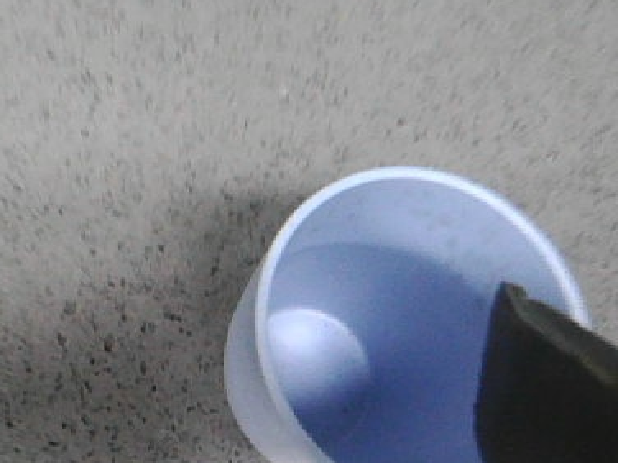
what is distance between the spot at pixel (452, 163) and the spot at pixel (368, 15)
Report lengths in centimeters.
7.2 centimeters
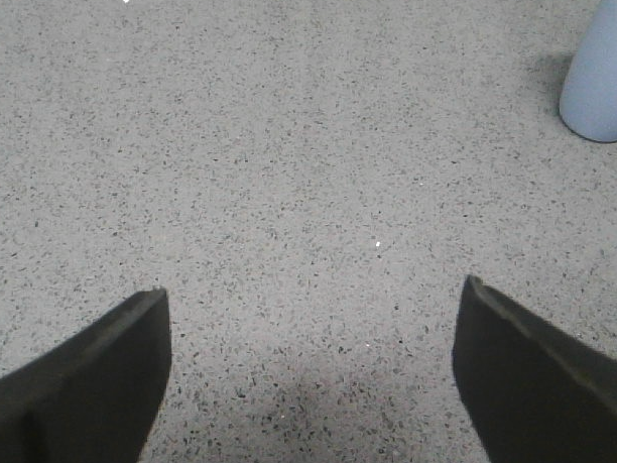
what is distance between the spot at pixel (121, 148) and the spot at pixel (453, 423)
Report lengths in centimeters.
26.5 centimeters
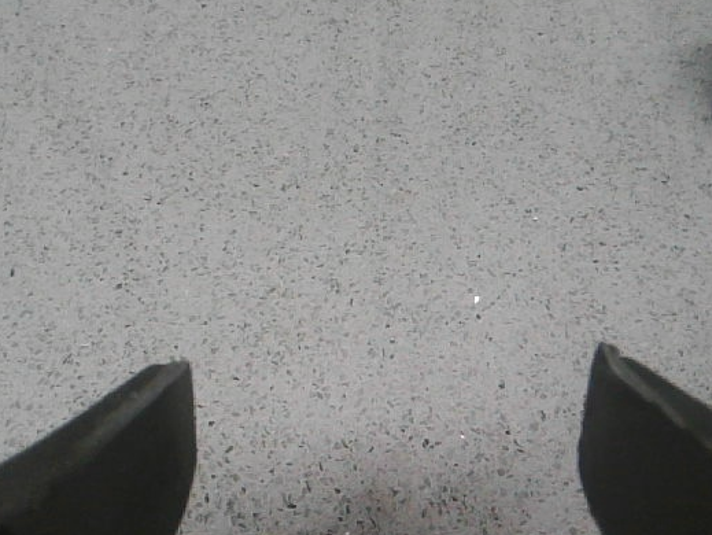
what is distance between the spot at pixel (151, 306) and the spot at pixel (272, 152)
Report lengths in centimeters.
10.1 centimeters
